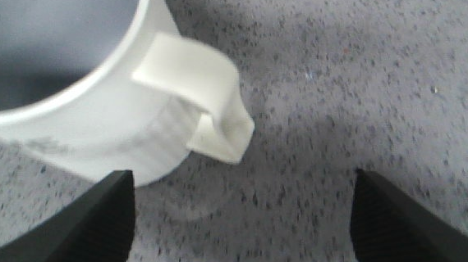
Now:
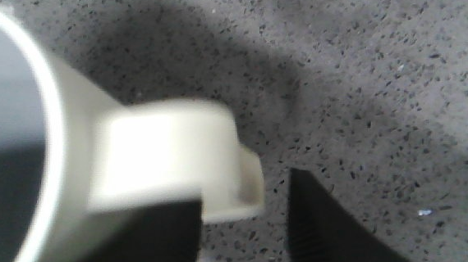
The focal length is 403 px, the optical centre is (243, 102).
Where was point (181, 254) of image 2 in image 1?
on the gripper
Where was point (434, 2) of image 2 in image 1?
out of view
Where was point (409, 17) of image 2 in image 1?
out of view
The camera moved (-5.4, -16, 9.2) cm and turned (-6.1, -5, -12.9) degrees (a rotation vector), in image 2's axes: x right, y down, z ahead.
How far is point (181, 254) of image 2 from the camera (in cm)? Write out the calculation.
Match in image 1: it moves with the camera, so can't triangulate
Estimated depth ≈ 8.7 cm
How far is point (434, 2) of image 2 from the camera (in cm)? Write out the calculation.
Match in image 1: out of view, so can't triangulate
Estimated depth ≈ 18.1 cm
